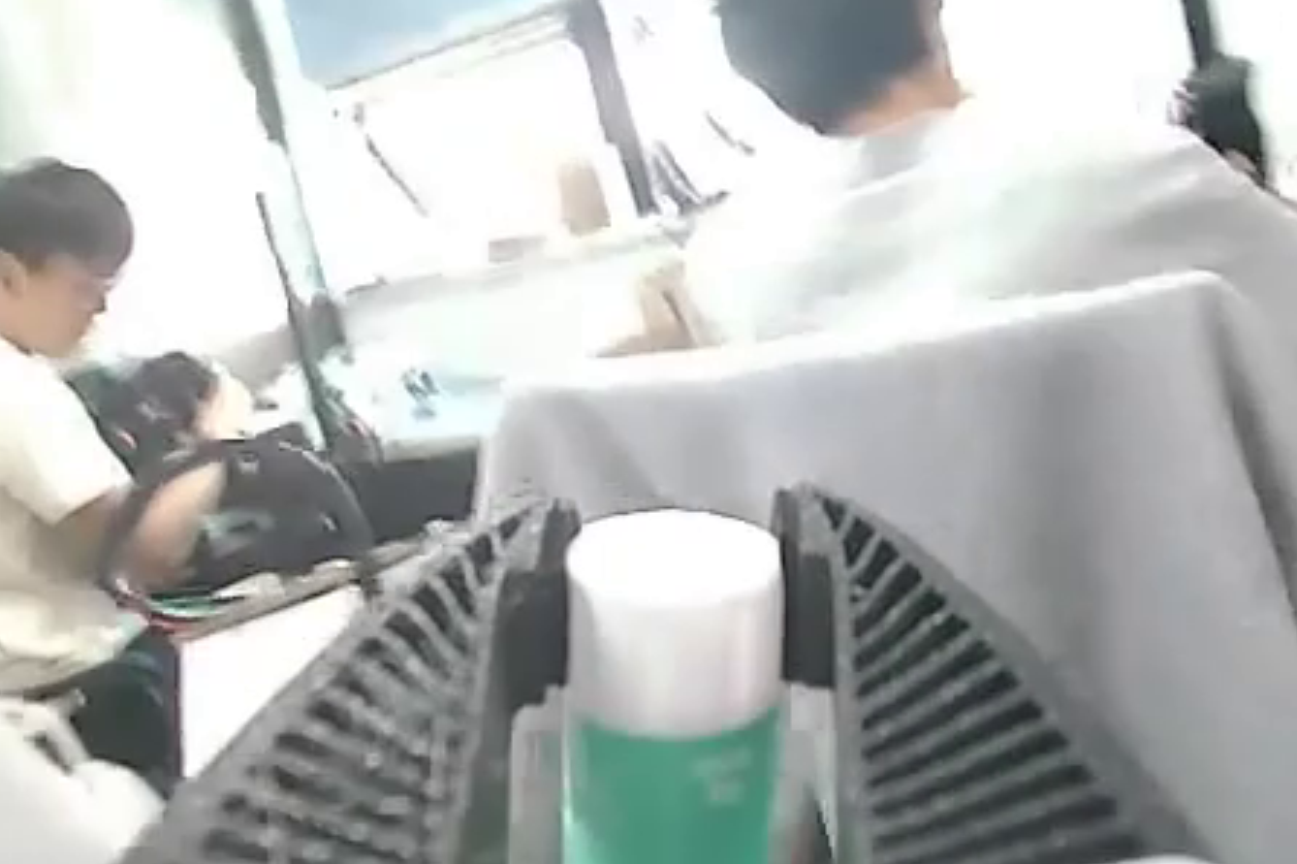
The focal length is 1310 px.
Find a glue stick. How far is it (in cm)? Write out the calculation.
Position in the image: (673, 589)
Edges: (564, 759), (776, 763)
Size in the image = √((776 - 564)² + (763 - 759)²) = 212 px
Real size ≈ 2.1 cm
Depth = focal length × real size / size in the image = 1310 × 2.1 / 212 = 13.0 cm
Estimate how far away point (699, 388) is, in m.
0.640
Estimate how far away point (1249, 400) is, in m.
0.572
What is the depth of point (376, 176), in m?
2.858
